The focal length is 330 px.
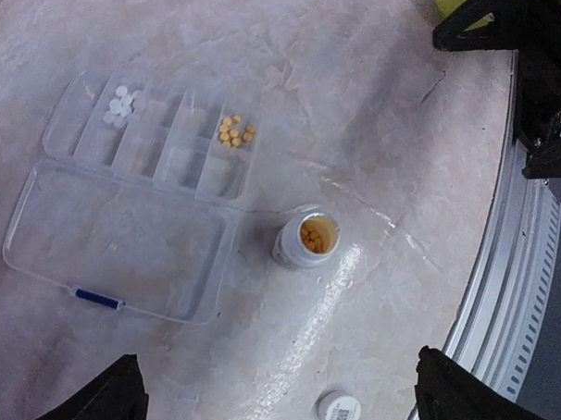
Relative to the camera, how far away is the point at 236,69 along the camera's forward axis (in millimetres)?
220

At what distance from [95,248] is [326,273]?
0.142 metres

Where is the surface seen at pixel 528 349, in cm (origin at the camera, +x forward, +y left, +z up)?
(23.9, -24.6, -13.7)

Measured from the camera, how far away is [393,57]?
269mm

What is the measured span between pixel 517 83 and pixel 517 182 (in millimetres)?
166

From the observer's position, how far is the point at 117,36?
201 millimetres

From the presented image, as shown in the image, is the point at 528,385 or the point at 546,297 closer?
the point at 528,385

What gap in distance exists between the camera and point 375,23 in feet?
0.903

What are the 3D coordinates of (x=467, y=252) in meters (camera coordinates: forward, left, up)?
(0.241, -0.155, -0.035)

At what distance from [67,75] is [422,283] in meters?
0.299

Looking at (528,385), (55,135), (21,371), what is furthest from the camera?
(528,385)

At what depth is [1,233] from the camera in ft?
0.497

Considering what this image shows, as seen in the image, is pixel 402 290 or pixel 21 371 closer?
pixel 21 371

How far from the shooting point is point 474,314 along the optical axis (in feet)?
0.753

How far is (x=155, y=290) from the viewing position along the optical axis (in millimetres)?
174

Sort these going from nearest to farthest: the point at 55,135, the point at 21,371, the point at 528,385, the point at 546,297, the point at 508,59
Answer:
1. the point at 21,371
2. the point at 55,135
3. the point at 528,385
4. the point at 546,297
5. the point at 508,59

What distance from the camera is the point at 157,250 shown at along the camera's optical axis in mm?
179

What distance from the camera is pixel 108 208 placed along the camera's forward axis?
0.176m

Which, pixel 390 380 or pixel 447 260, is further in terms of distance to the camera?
pixel 447 260

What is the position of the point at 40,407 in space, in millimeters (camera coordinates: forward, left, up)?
(135, 145, -120)

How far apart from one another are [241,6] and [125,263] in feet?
0.719

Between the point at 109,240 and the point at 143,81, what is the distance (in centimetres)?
10.9

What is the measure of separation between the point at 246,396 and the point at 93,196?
0.151m
